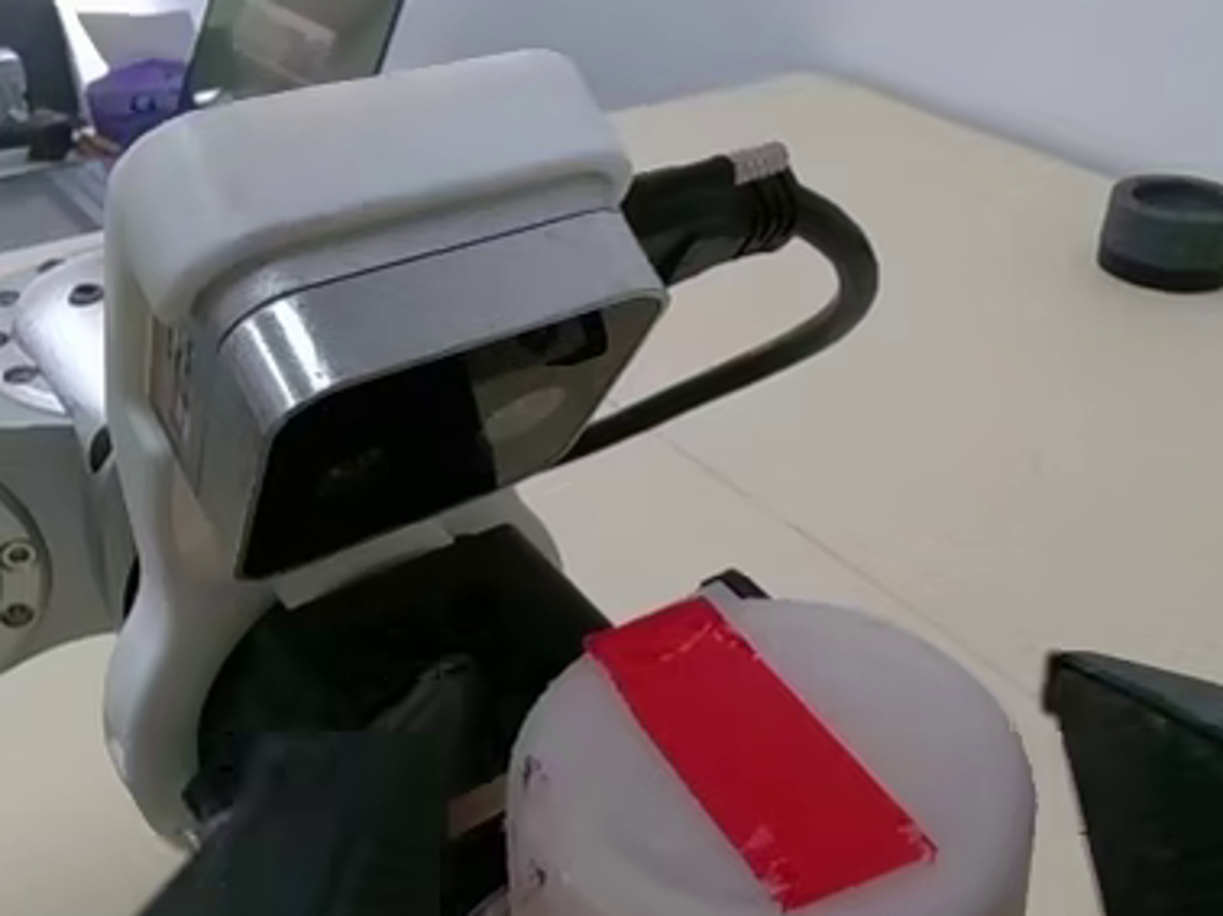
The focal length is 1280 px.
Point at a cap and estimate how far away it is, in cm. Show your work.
Position in the image: (768, 872)
Edges: (512, 891), (1024, 891)
Apparent size = 1024 − 512 = 512 px
Physical size ≈ 3.6 cm
Distance = focal length × physical size / apparent size = 1280 × 3.6 / 512 = 9.0 cm
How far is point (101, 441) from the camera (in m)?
0.18
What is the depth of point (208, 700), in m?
0.16
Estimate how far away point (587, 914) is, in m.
0.09
